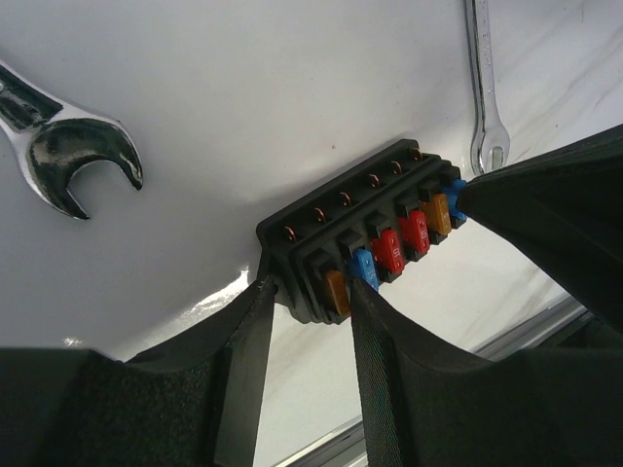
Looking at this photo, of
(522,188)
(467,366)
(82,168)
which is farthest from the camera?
(522,188)

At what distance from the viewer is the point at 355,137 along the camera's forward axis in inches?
6.99

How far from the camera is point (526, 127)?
0.858 ft

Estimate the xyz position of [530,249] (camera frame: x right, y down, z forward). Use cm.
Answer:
(8.7, 0.6, 15.1)

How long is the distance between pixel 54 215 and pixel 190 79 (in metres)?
0.06

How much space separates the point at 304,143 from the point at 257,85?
3.1 centimetres

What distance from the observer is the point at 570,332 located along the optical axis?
0.38 meters

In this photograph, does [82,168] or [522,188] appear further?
[522,188]

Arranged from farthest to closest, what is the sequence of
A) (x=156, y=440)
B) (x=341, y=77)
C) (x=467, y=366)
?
(x=341, y=77) → (x=467, y=366) → (x=156, y=440)

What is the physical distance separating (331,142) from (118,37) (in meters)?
0.09

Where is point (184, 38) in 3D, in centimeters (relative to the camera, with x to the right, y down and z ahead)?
(-4.2, -6.6, 12.6)

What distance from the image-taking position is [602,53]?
0.987 feet

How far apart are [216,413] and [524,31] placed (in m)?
0.27

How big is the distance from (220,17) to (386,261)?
0.359 ft

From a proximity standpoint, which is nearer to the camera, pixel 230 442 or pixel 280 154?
pixel 230 442

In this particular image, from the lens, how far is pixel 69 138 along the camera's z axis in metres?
0.11

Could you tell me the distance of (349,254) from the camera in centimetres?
14.7

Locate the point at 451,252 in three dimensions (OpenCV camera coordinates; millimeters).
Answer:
(89, 11, 244)

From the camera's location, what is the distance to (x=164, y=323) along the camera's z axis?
0.475ft

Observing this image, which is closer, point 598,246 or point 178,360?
point 178,360

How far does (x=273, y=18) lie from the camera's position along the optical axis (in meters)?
0.14

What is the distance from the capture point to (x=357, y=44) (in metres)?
0.17

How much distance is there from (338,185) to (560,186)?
8.3cm
